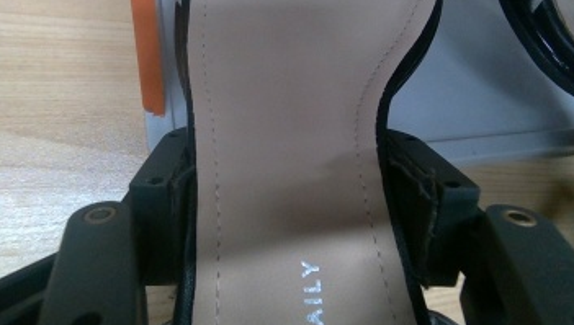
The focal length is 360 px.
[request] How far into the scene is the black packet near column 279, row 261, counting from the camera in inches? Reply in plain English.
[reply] I can't spot any black packet.
[request] Is there a sandal in view? True or false?
[reply] True
